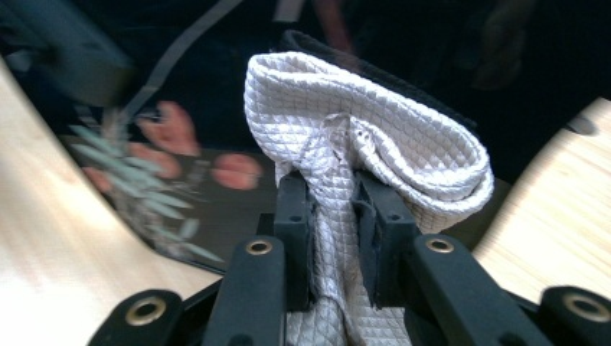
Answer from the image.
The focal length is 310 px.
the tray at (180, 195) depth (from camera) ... 14 cm
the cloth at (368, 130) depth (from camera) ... 9 cm
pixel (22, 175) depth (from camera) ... 19 cm
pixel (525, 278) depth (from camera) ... 20 cm
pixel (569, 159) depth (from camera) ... 28 cm
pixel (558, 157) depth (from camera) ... 28 cm
